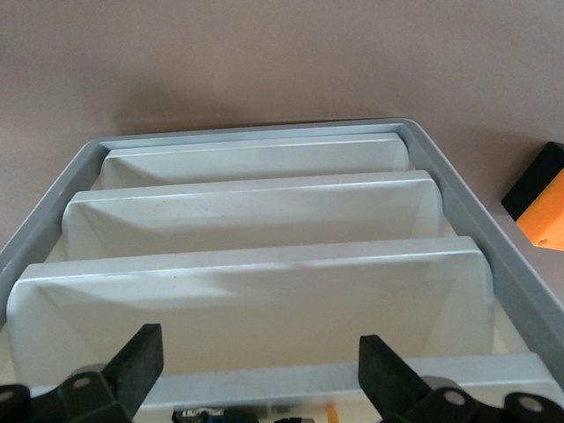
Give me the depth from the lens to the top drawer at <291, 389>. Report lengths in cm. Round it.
14 cm
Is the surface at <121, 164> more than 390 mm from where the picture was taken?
no
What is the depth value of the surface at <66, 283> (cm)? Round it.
18 cm
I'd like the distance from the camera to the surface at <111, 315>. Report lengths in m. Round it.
0.20 m
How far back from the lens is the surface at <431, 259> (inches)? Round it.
7 in
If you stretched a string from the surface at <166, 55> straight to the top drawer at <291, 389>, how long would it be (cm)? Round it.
25 cm
